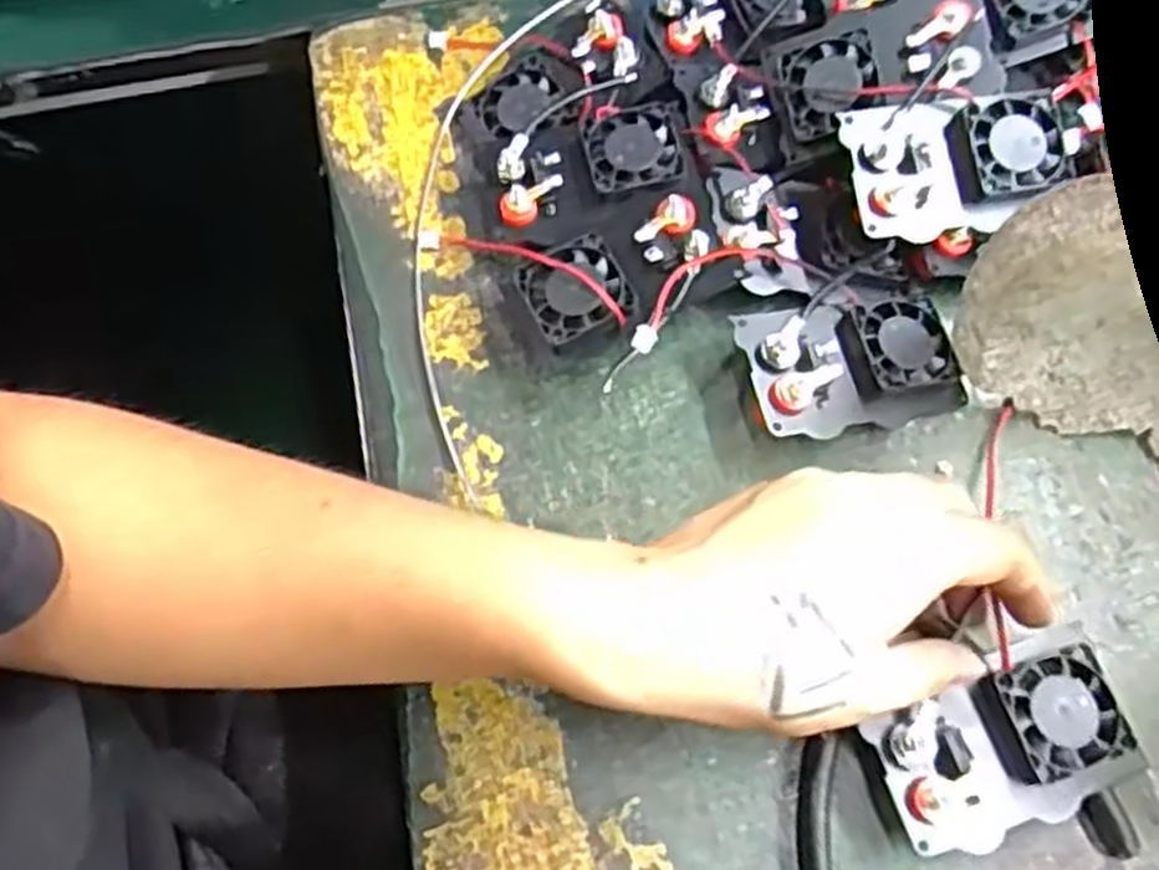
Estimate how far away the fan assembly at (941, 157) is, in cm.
41.7
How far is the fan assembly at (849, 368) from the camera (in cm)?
41.0
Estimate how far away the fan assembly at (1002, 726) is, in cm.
34.6
